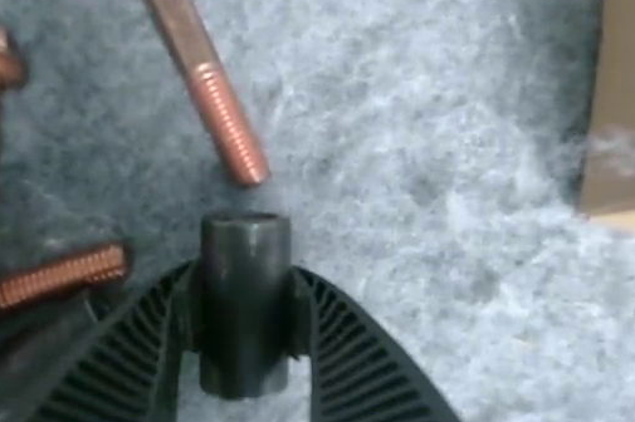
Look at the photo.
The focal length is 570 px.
> Tell me if the dark grey cylindrical metal sleeve seen at column 243, row 270 would slide into a 0.3 inches opening without touching the sides.
A. No
B. Yes
A.
> Guess how far the dark grey cylindrical metal sleeve seen at column 243, row 270 is from the lens.
A. 32 inches
B. 16 inches
C. 4 inches
D. 8 inches
C.
